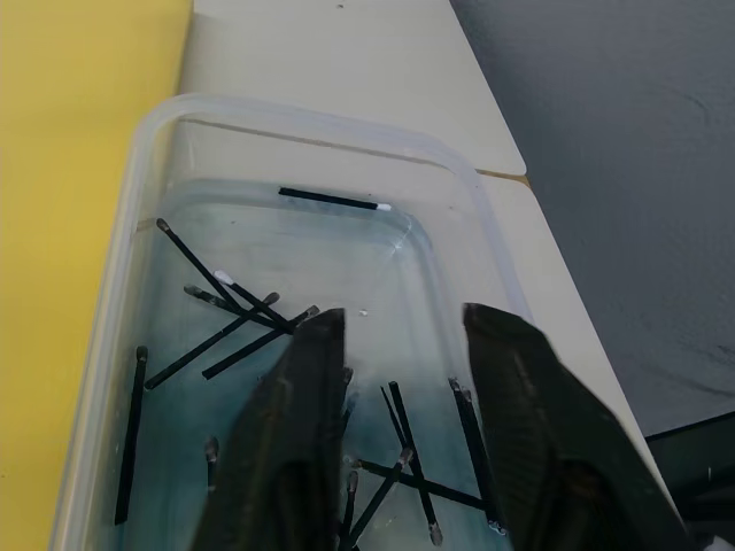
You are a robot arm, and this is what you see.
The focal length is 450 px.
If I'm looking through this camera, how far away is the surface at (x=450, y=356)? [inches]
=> 7.9 in
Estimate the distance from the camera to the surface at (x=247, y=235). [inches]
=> 7.6 in
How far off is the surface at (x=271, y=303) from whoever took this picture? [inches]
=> 7.1 in
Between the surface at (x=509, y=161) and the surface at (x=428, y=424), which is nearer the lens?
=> The surface at (x=428, y=424)
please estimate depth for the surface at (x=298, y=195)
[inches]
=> 8.7 in
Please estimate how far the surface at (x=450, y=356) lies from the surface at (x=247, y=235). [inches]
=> 4.1 in
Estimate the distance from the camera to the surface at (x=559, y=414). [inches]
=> 2.5 in
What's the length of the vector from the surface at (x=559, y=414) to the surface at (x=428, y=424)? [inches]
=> 4.8 in
